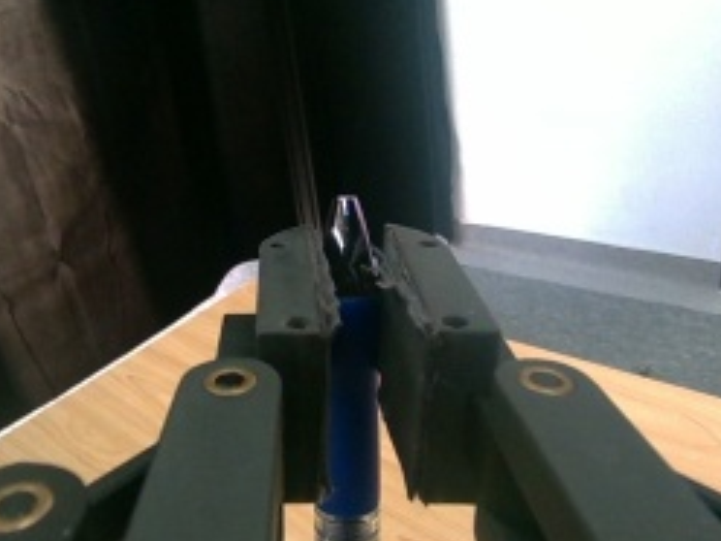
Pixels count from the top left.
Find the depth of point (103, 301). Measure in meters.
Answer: Around 1.33 meters.
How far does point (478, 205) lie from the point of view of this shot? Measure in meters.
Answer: It's about 1.99 meters away.
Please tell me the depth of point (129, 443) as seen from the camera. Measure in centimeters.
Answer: I'd say 47 centimeters.
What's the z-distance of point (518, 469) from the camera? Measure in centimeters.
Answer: About 7 centimeters from the camera.
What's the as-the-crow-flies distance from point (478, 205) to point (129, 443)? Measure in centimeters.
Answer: 164 centimeters
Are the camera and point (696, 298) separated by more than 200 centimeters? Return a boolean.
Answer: false
